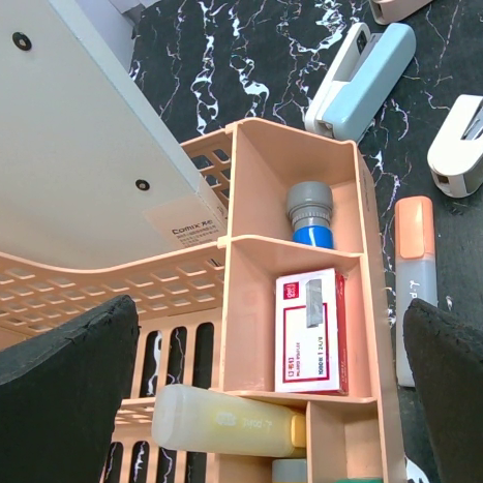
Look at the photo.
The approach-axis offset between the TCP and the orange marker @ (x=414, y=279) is 7 cm.
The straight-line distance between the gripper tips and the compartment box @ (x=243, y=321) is 9 cm.
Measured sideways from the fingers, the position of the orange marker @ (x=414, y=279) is 8 cm right.
